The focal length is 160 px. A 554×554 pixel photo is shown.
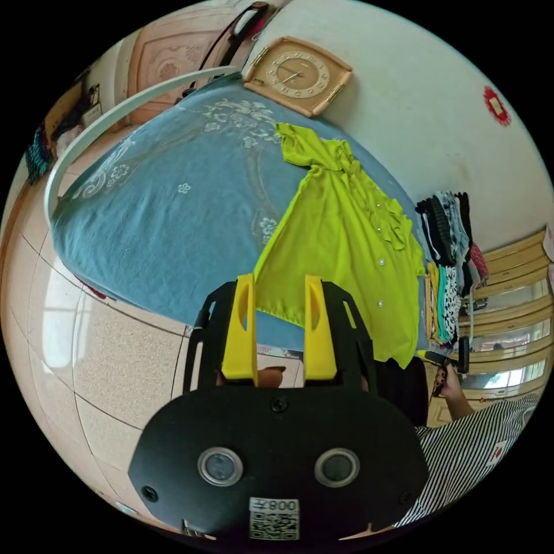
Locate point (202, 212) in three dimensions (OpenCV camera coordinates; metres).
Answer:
(-0.127, -0.114, 0.238)

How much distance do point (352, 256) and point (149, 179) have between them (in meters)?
0.466

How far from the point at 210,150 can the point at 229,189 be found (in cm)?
12.7

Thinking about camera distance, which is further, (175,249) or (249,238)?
(249,238)

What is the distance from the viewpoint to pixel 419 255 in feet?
1.874

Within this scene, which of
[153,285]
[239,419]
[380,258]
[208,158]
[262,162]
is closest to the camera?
[239,419]

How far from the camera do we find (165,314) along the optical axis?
20.6 cm

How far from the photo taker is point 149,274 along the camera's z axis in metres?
0.189

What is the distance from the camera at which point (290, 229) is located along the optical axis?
297 mm

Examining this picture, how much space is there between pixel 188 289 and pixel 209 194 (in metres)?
0.169

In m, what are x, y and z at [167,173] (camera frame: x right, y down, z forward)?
(-0.207, -0.199, 0.218)

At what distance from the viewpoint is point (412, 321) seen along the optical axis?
0.470 m

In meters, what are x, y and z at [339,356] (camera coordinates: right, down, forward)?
(0.028, 0.034, 0.067)

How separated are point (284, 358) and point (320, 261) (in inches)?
26.15

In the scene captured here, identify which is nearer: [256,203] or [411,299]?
[256,203]

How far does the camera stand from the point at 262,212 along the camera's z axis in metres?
0.289

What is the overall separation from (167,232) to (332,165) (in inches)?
18.36

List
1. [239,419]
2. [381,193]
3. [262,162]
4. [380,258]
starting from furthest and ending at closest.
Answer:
[381,193], [380,258], [262,162], [239,419]

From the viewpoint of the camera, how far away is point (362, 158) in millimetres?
580

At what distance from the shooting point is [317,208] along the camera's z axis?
0.343 metres

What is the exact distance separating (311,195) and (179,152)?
1.023ft

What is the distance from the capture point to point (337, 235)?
363 millimetres
